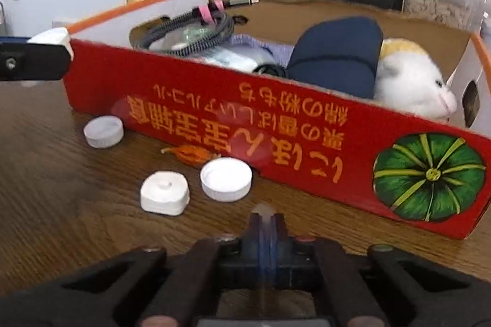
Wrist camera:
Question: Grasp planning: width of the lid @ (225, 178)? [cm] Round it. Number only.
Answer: 3

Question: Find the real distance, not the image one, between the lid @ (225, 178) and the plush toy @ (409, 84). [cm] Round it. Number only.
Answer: 13

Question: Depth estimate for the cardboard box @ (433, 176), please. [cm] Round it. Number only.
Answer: 16

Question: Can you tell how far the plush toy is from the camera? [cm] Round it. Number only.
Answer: 21

